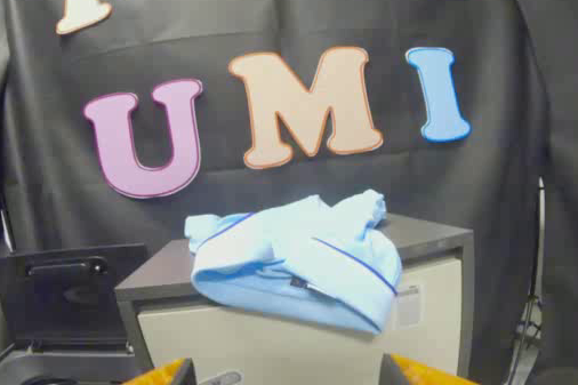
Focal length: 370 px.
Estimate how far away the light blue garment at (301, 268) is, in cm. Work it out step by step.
Actual span ≈ 18.3 cm
Opposite edges: (192, 279), (399, 259)
Span in pixels = √((399 − 192)² + (279 − 259)²) = 208 px
Distance from the camera = focal length × actual span / span in pixels = 370 × 18.3 / 208 = 32.6 cm
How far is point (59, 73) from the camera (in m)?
0.76
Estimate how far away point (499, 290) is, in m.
1.00
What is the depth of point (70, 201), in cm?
82.3
